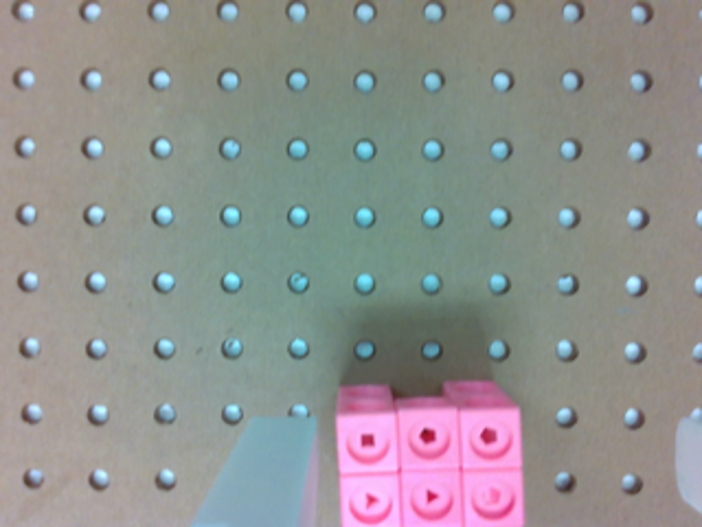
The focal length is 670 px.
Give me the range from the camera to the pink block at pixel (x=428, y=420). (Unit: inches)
8.4 in
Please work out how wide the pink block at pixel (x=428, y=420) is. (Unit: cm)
1.9 cm
